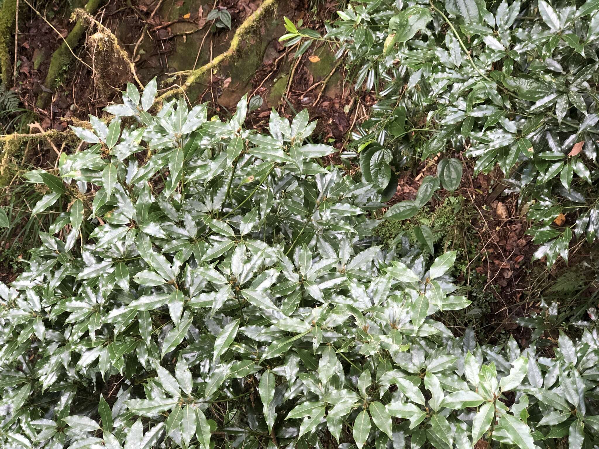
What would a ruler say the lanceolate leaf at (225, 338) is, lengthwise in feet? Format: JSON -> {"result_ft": 0.4}
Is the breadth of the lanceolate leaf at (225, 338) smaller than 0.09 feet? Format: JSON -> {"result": false}
